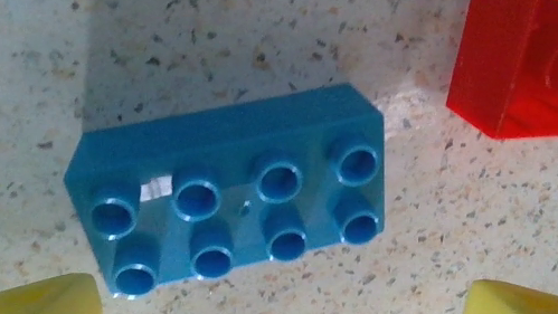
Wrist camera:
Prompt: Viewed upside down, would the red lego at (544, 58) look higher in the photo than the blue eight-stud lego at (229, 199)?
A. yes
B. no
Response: B

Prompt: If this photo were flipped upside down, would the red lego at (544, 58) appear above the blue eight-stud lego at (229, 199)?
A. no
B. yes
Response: A

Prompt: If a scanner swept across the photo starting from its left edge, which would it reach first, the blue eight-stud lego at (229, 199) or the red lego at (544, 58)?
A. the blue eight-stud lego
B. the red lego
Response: A

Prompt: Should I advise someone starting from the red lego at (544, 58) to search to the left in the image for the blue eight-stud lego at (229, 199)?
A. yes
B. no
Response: A

